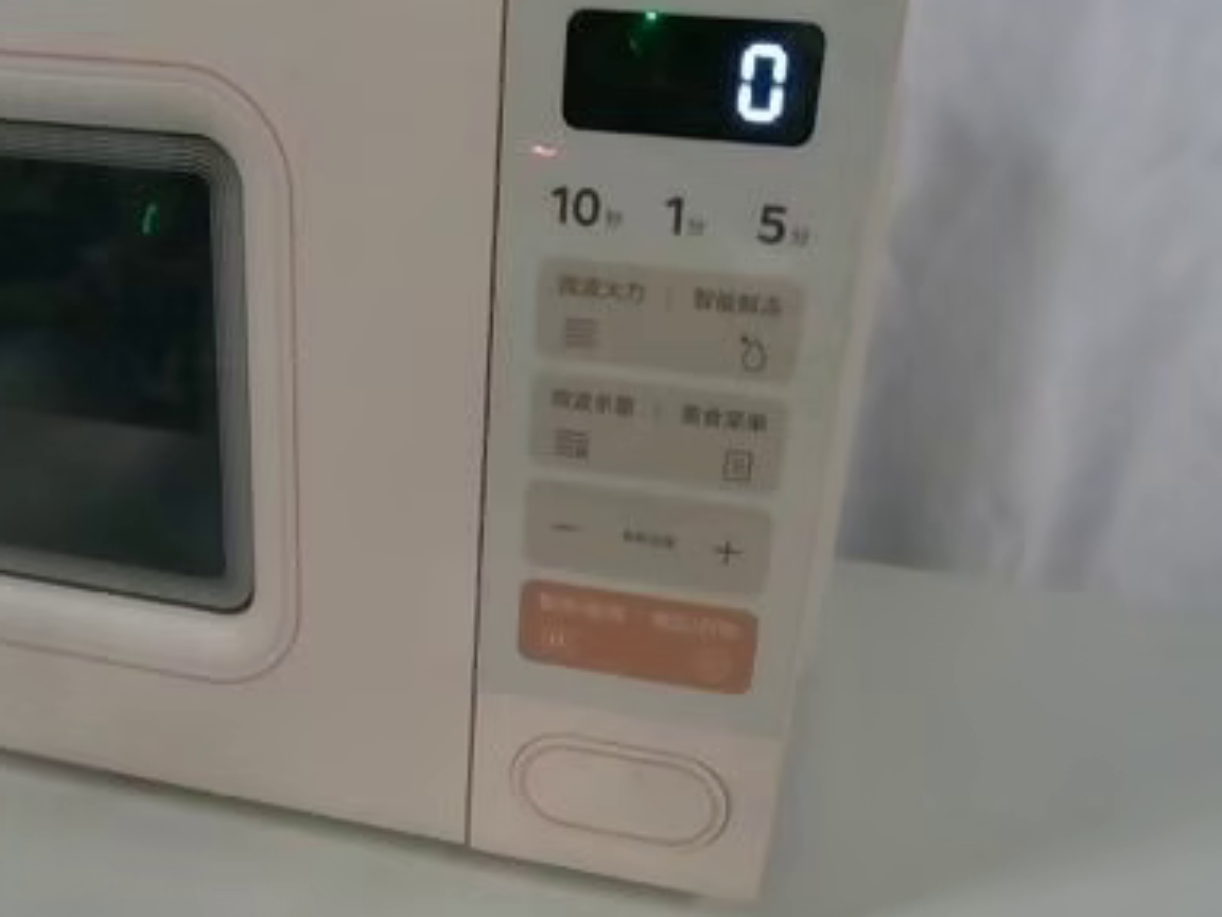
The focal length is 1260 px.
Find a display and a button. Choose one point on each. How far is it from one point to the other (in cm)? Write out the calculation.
Display: at (647, 71), depth ≈ 26.0 cm
Button: at (660, 797), depth ≈ 32.8 cm
Gap in the image plane ≈ 16.4 cm
Depth gap = 32.8 - 26.0 = 6.8 cm
Straight-line distance = sqrt(gap in the image plane^2 + depth gap^2) = sqrt(16.4^2 + 6.8^2) = 17.8 cm
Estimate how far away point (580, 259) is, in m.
0.279
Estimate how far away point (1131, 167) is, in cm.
56.6
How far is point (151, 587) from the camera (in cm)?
35.2
